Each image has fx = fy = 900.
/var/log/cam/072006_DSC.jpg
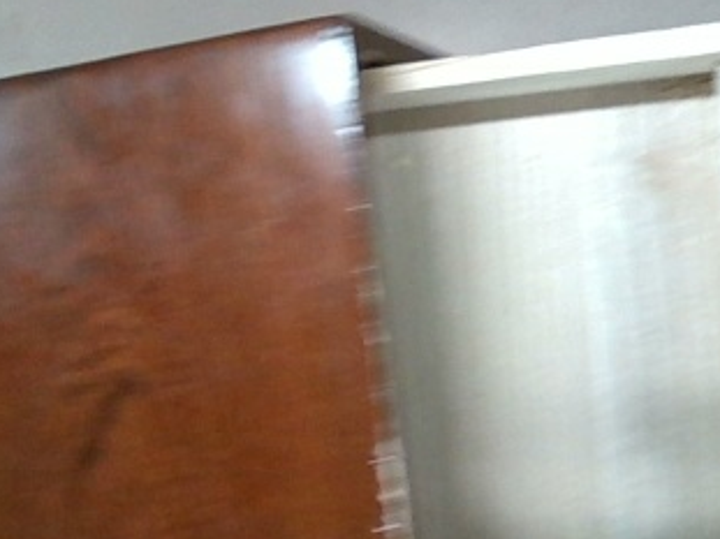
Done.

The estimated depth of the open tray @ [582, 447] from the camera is 14.2 inches.
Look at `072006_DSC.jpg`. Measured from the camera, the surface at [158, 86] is 12.6 inches away.
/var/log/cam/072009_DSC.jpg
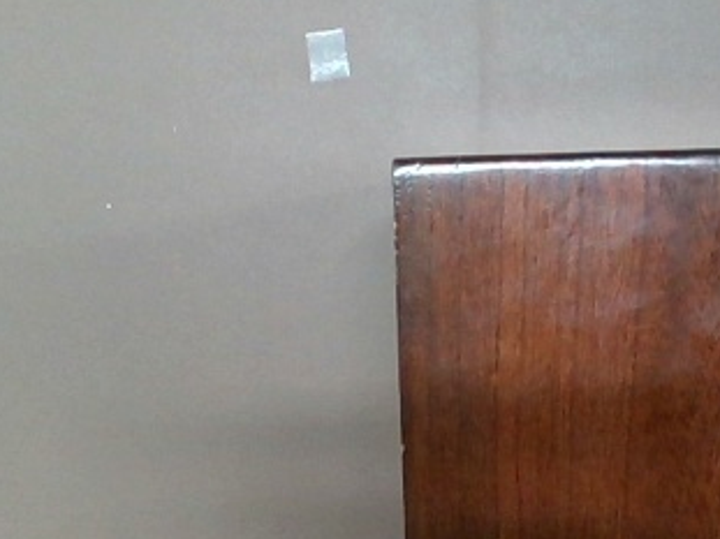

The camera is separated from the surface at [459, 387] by 13.7 inches.
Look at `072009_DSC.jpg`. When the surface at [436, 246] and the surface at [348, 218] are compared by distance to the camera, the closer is the surface at [436, 246].
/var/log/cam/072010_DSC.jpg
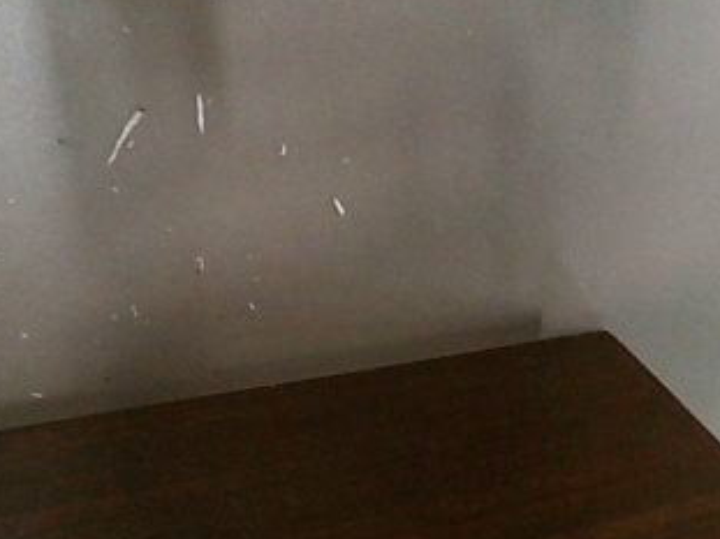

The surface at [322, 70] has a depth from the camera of 10.3 inches.
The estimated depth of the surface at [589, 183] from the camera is 11.9 inches.
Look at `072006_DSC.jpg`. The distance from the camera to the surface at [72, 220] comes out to 13.3 inches.
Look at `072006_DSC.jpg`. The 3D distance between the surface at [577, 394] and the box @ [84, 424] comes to 7.6 inches.
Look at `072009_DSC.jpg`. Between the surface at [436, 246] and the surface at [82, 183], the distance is 12.3 inches.
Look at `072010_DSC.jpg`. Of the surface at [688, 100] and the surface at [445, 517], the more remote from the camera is the surface at [688, 100].
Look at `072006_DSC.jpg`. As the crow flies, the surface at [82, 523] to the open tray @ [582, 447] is 7.8 inches.
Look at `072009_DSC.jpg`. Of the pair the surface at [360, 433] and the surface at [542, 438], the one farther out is the surface at [360, 433].
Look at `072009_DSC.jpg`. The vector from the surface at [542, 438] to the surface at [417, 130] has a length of 10.2 inches.
